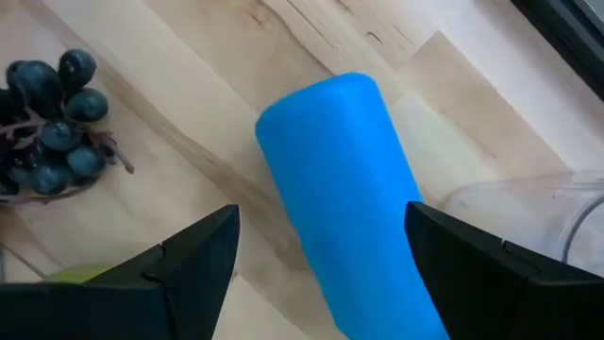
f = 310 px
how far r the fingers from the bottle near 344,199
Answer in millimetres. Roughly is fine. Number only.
46

